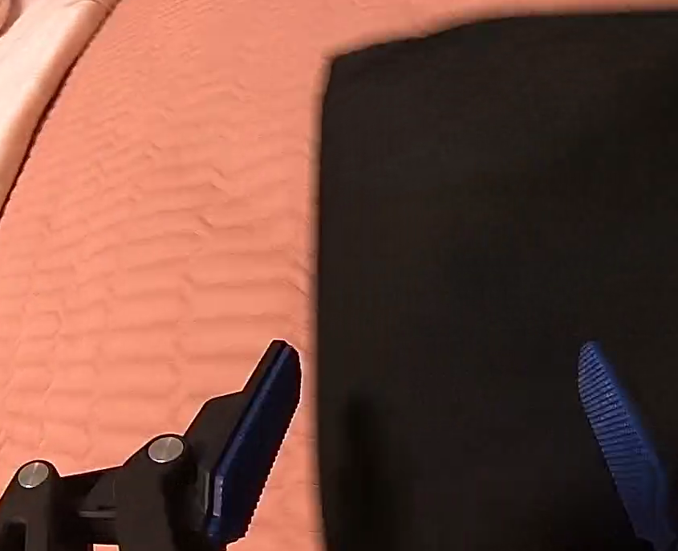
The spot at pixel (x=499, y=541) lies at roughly 13.8 centimeters from the camera.
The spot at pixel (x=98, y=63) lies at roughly 49.9 centimeters from the camera.
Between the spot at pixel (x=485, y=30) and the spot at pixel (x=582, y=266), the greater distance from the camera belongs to the spot at pixel (x=485, y=30).
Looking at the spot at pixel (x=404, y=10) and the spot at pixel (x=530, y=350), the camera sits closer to the spot at pixel (x=530, y=350).
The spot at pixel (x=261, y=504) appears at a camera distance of 18.3 centimeters.
